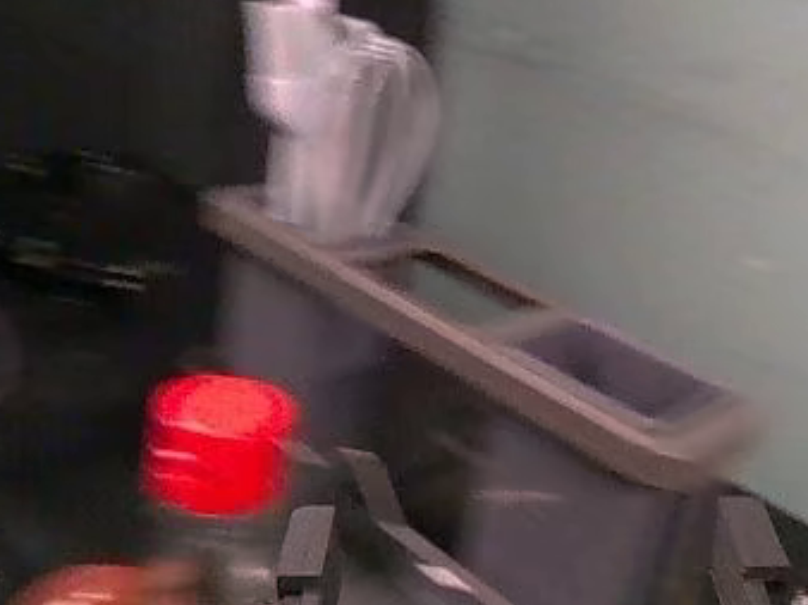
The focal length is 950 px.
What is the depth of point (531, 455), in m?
0.307
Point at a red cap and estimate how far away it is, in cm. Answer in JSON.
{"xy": [216, 429], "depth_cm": 21.6}
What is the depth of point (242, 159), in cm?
103.6
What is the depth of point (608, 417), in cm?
27.8
